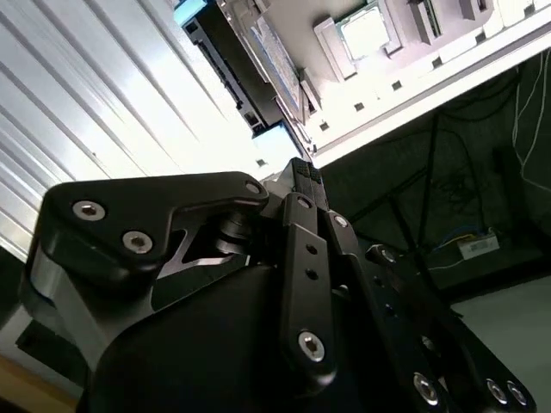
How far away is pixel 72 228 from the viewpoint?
68 millimetres

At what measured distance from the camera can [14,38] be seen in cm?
31.7

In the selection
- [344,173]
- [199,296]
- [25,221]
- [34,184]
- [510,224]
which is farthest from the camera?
[510,224]

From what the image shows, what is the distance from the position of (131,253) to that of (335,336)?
0.150 ft

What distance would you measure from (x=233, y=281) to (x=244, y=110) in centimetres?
13.0

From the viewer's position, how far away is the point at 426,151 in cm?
124.0

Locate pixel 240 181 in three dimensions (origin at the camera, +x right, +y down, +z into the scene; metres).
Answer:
(-0.011, -0.008, 0.115)

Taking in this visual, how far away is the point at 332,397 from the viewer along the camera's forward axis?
0.211ft

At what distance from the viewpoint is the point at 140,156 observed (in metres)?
0.382

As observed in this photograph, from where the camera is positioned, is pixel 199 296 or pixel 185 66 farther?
pixel 185 66

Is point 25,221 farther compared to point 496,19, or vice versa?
point 25,221

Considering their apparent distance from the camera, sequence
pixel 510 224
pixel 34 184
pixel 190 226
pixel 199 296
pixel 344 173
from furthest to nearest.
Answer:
1. pixel 510 224
2. pixel 344 173
3. pixel 34 184
4. pixel 190 226
5. pixel 199 296

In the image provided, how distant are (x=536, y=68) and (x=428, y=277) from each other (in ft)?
2.535

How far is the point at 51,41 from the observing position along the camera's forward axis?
0.317 meters

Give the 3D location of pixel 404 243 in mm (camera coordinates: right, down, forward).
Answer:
(557, 169, 1457)

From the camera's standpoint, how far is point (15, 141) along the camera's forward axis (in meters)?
0.375

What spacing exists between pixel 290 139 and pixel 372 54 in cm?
16.5

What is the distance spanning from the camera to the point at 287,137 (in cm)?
19.4

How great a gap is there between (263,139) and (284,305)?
13.7 cm

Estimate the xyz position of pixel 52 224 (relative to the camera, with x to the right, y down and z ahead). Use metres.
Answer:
(-0.045, 0.004, 0.068)

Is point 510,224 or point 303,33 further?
point 510,224

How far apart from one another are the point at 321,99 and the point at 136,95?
0.187 metres

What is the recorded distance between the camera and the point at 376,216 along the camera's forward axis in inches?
54.46
